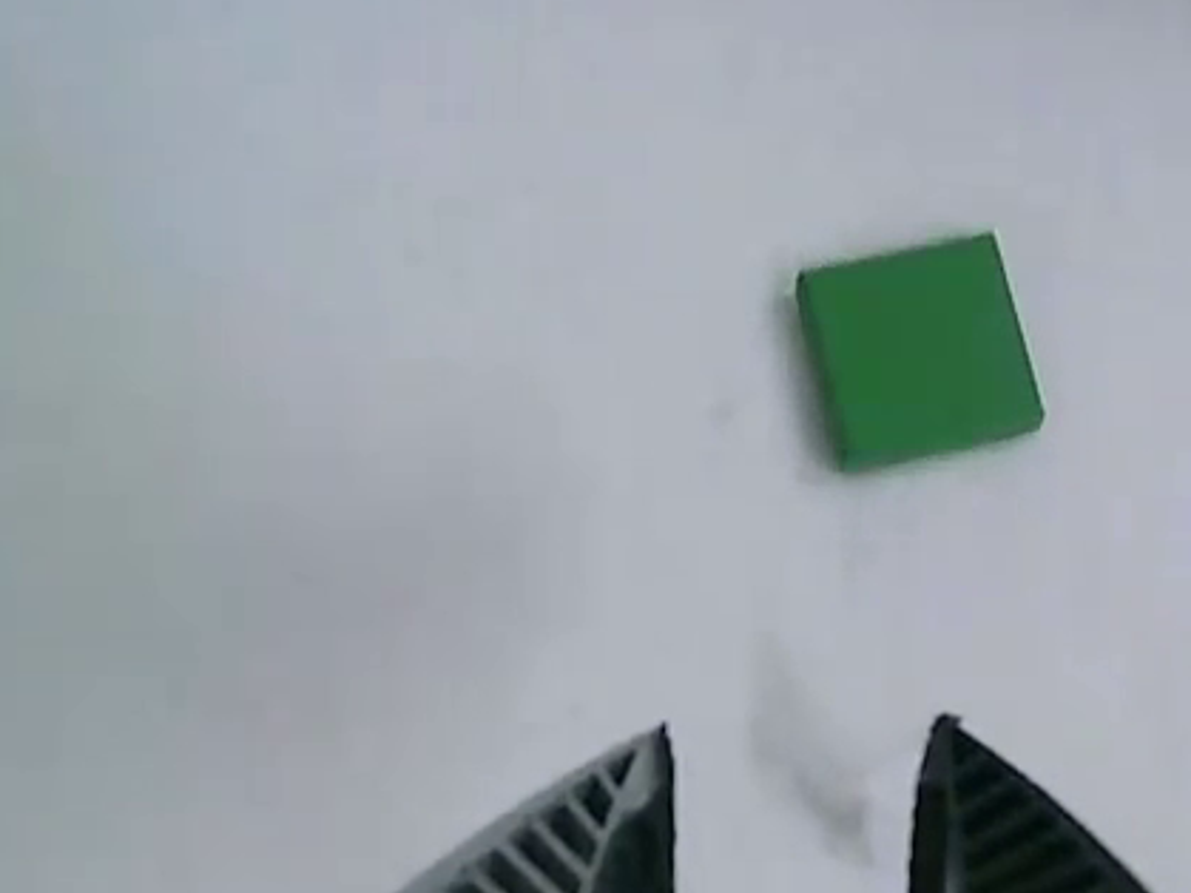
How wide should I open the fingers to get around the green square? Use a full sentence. The physical width of the green square comes out to 3.7 cm.
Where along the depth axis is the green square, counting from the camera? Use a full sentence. The green square has a depth from the camera of 21.9 cm.
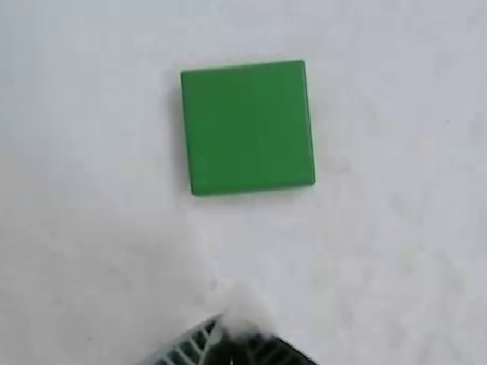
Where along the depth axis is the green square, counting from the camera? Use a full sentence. The green square has a depth from the camera of 13.6 cm.
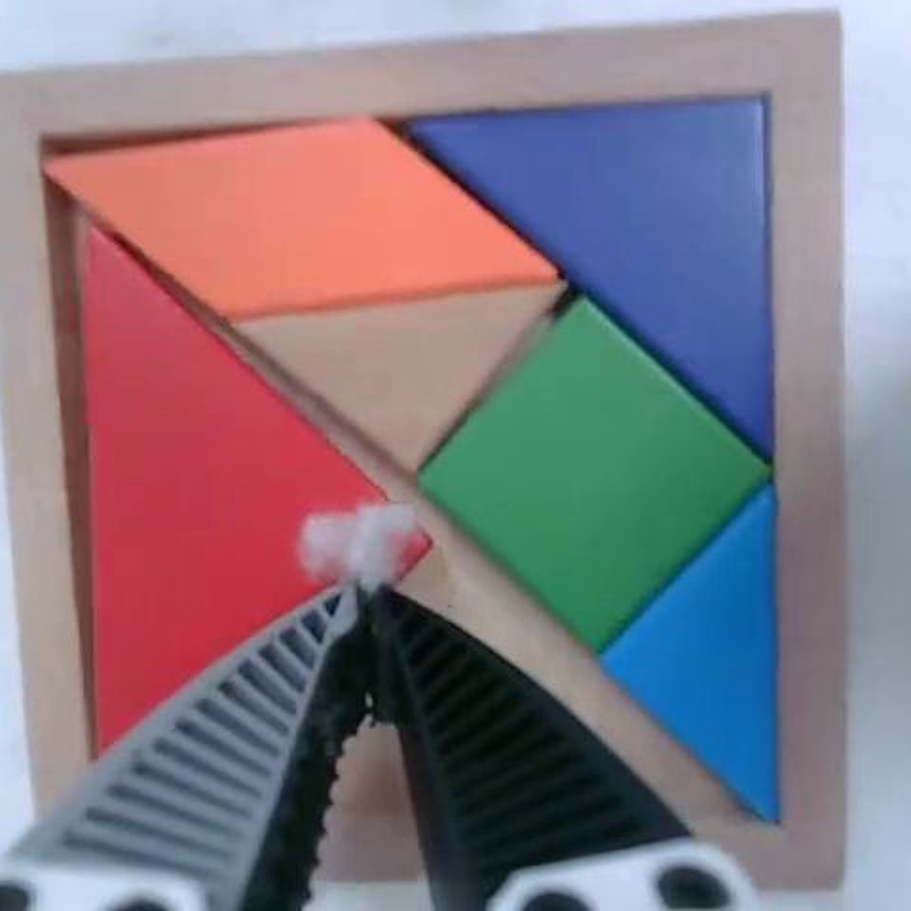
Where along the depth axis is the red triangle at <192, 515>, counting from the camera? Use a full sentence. The red triangle at <192, 515> has a depth from the camera of 12.8 cm.
